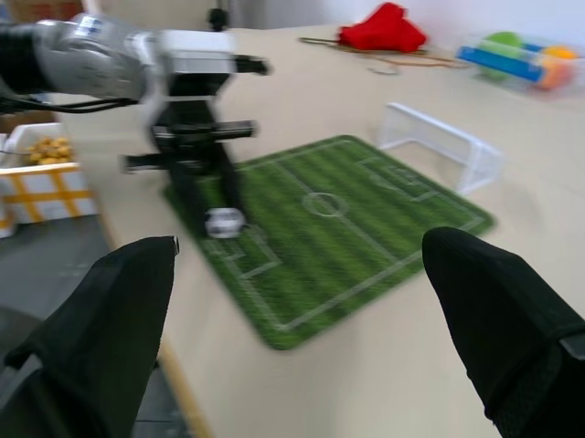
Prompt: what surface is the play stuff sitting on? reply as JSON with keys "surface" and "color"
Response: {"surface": "table", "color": "beige"}

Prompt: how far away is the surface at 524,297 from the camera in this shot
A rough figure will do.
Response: About 64 mm

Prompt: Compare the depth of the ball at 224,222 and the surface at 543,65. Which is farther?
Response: The surface at 543,65

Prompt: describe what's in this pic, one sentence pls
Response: A robot arm's gripper is reaching down to a small whitish ball on a green toy soccer field mat with a white goal at the far end, on a light tabletop, with black gripper fingers at the photo's edges.

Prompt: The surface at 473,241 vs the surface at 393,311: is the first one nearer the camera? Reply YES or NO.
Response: YES

